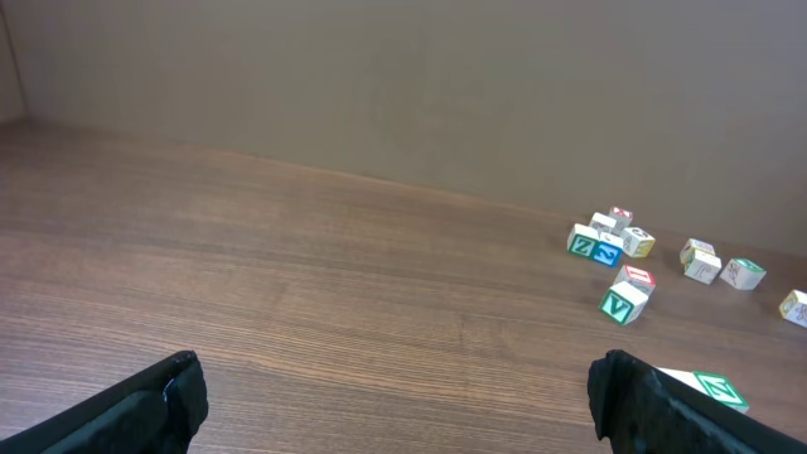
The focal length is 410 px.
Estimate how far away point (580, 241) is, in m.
0.53
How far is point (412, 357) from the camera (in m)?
0.33
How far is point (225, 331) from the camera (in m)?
0.32
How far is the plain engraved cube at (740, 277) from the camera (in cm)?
52.5
